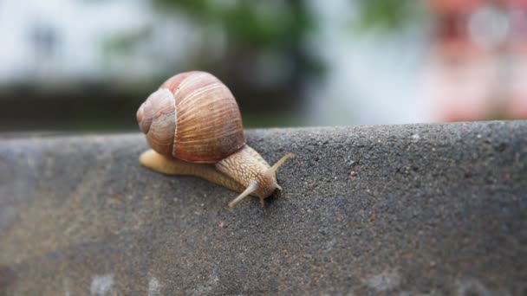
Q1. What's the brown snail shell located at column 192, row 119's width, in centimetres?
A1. About 3.9 cm.

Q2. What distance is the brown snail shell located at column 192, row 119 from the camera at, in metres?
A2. About 0.225 m.

